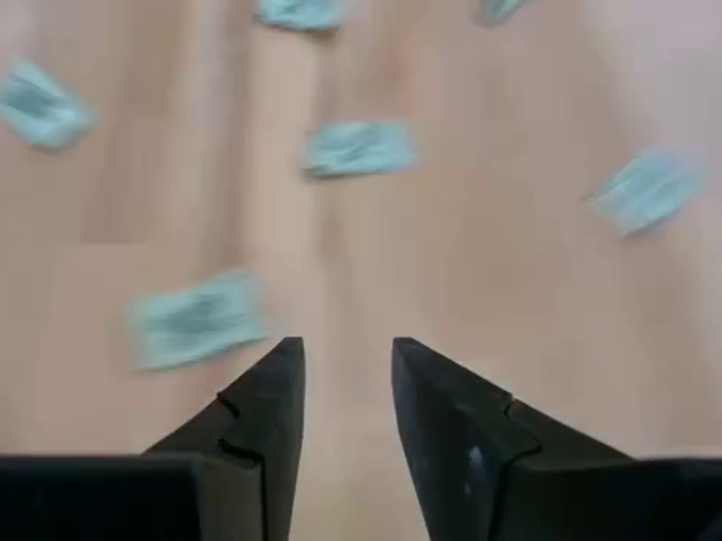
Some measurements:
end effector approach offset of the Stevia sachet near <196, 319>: 4.3 in
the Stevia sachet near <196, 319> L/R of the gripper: left
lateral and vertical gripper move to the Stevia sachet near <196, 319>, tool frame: left: 2.3 in and down: 1.7 in
